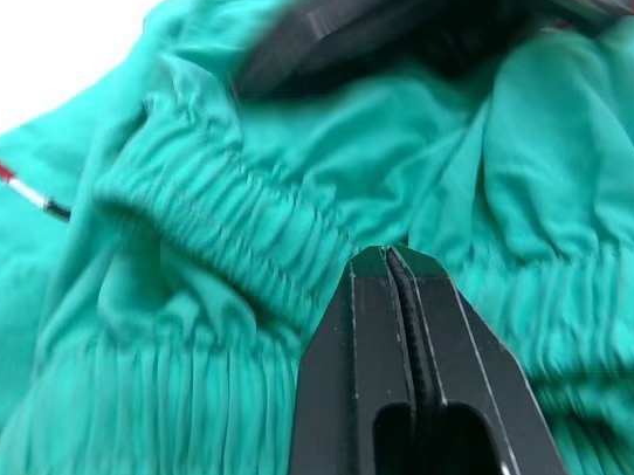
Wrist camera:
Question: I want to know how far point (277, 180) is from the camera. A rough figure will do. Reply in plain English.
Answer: I'd estimate 10 centimetres.

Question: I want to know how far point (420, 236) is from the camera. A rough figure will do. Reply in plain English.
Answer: I'd estimate 11 centimetres.

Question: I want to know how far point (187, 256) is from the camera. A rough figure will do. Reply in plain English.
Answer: I'd estimate 9 centimetres.

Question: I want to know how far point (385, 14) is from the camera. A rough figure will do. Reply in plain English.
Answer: I'd estimate 12 centimetres.

